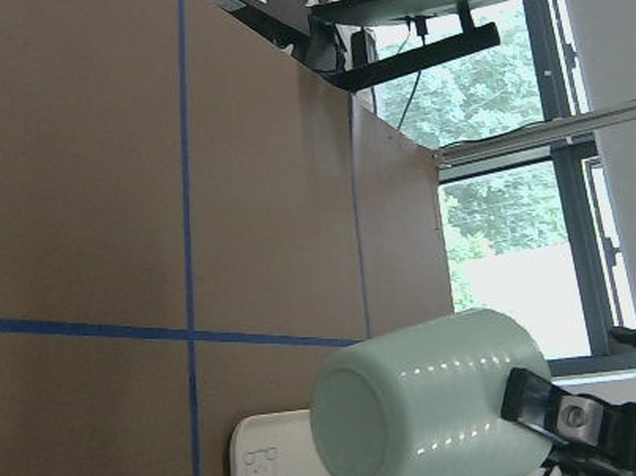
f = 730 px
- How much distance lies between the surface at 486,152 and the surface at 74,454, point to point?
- Estimated: 1034 millimeters.
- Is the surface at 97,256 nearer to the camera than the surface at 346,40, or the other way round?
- Closer: the surface at 97,256
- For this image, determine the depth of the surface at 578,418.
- Around 321 millimeters.
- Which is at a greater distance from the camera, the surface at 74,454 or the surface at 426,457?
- The surface at 74,454 is more distant.
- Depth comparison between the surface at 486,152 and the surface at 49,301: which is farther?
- The surface at 486,152 is further.
